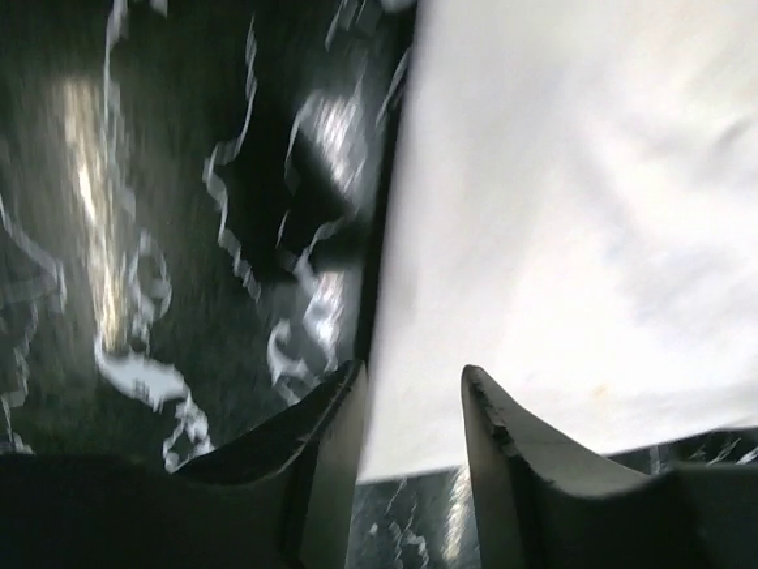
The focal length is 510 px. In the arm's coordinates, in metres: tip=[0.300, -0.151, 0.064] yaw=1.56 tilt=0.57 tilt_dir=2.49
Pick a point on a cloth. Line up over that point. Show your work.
Cloth: at (609, 232)
Where the gripper would land: (379, 330)
Error right in the picture ≈ 0.090 m
Error up in the picture ≈ 0.028 m
Picture right, in the arm's axes = (cos(yaw), sin(yaw)) = (cos(1.56), sin(1.56)) = (0.011, 1.000)
Picture up, in the arm's axes = (-sin(yaw), cos(yaw)) = (-1.000, 0.011)
Move = error right * picture right + error up * picture up = 0.090 * (0.011, 1.000) + 0.028 * (-1.000, 0.011) = (-0.027, 0.090) m
Goal = tip + move = (0.300, -0.151) + (-0.027, 0.090) = (0.273, -0.061) m
Length of the move = sqrt((-0.027)^2 + 0.090^2) = 0.094 m
Lined up before the move (within 0.02 m)? 0.094 >= 0.02, so no
